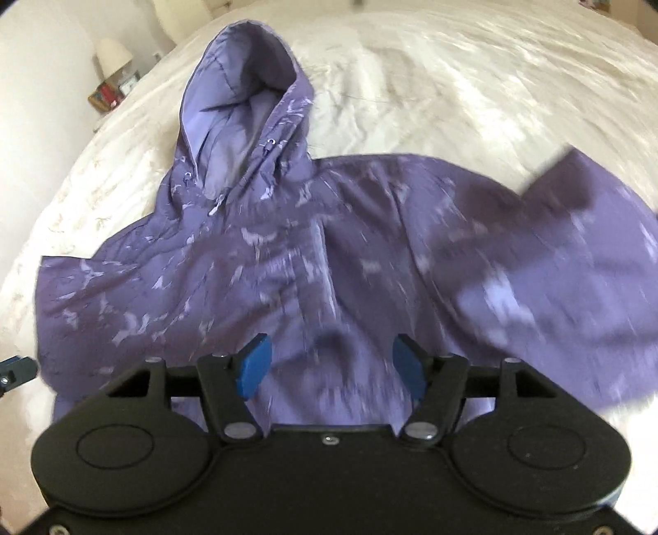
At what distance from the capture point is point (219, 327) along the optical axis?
0.210 meters

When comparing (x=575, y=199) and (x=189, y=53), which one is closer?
(x=575, y=199)

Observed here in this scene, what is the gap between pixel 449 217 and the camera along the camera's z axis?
0.195 m

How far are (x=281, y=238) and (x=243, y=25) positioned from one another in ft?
0.923

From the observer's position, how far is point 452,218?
19.4 cm

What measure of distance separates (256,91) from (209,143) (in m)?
0.115

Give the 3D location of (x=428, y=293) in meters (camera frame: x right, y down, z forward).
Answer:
(0.054, 0.008, 0.167)

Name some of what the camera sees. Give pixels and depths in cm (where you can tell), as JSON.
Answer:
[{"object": "lamp", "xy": [112, 56]}, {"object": "white bed", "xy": [472, 90], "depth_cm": 28.7}, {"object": "purple hooded jacket", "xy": [321, 255], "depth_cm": 21.3}]

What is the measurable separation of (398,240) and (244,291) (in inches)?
4.56

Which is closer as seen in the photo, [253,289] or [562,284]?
[562,284]

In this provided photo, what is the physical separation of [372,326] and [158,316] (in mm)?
182

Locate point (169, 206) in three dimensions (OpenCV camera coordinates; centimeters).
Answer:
(-18.3, -8.1, 29.8)

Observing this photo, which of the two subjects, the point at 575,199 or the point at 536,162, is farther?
the point at 536,162

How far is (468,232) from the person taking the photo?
18.5 centimetres

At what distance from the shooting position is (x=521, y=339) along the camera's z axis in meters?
0.130

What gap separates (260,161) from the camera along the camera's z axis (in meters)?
0.288

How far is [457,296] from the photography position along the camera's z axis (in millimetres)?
148

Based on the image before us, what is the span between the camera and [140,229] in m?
0.290
